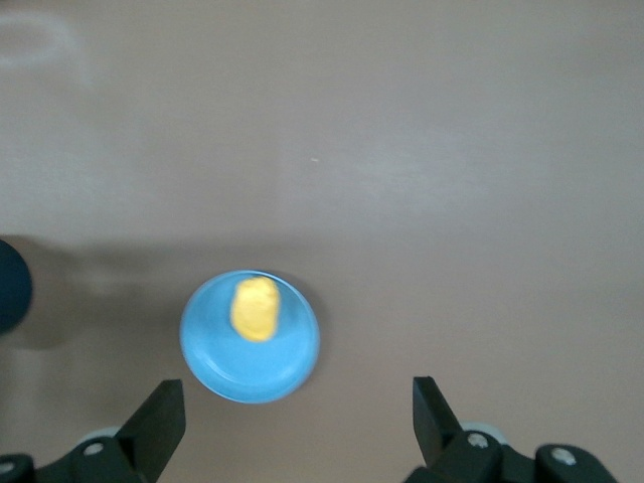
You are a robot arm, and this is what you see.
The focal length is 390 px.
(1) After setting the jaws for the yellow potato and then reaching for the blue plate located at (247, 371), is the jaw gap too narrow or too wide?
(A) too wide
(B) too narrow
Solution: B
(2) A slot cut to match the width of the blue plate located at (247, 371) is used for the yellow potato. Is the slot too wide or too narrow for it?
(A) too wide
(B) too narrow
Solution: A
